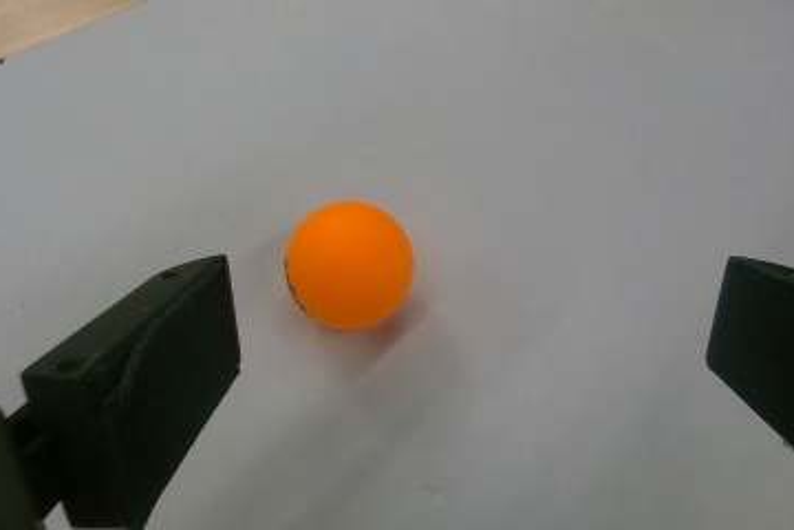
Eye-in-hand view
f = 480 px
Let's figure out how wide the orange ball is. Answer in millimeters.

39 millimetres

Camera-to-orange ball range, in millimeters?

140 millimetres

